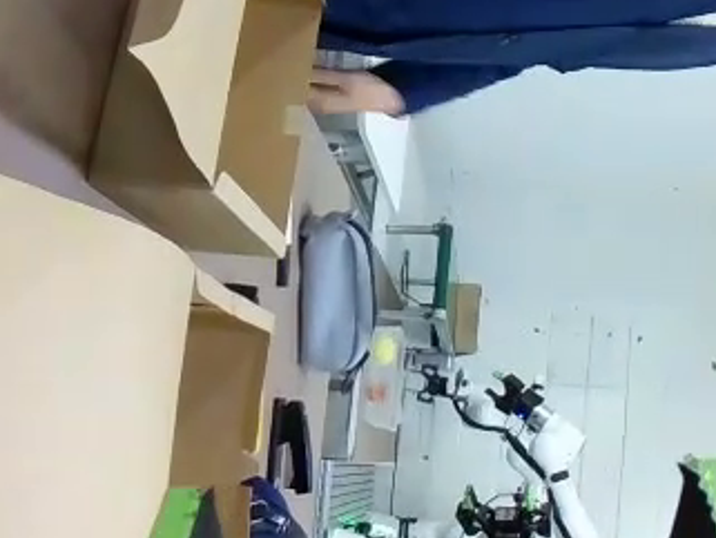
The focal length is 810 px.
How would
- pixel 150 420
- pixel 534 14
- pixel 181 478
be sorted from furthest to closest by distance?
pixel 534 14
pixel 181 478
pixel 150 420

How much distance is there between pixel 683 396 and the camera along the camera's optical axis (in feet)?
12.041

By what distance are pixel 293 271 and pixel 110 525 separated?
64.7cm

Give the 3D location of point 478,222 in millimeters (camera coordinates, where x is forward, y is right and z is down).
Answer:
(4000, 598, -235)

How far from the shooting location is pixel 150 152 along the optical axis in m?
0.488

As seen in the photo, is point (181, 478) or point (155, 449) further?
point (181, 478)

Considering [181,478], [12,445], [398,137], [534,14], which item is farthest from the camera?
[398,137]

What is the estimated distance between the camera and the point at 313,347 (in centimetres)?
112.0

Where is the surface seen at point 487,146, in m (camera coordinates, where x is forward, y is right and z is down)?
(3.796, 0.613, -0.587)

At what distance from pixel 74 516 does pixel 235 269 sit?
0.463m

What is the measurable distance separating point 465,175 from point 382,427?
1.858 metres

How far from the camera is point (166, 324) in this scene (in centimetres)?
42.0

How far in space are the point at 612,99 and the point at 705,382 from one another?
4.831 feet

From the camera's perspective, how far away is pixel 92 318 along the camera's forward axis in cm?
34.9

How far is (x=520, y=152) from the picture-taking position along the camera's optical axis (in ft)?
12.470

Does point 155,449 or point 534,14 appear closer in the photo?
point 155,449

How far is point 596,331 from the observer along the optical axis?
3.801 metres

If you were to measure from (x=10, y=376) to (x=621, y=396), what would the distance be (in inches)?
147.04

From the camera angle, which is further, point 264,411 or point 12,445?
point 264,411

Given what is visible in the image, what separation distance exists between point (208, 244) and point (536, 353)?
3359 mm

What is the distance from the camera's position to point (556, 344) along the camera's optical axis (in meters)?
3.812

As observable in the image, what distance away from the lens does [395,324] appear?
2.440m

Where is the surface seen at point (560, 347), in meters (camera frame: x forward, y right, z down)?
(3.808, 0.977, 0.376)
